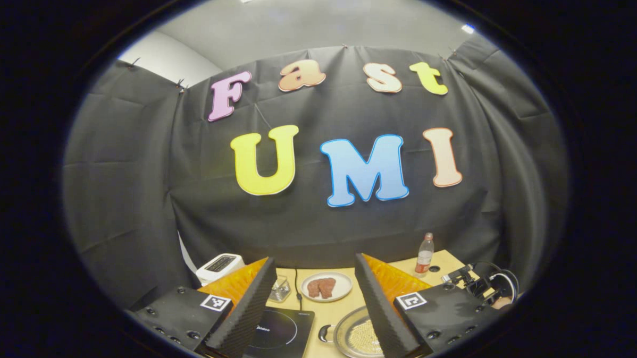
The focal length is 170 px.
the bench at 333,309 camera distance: 45.1 cm
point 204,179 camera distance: 82.2 cm
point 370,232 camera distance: 74.4 cm
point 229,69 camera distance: 84.0 cm
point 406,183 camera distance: 73.5 cm
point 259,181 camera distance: 78.8 cm
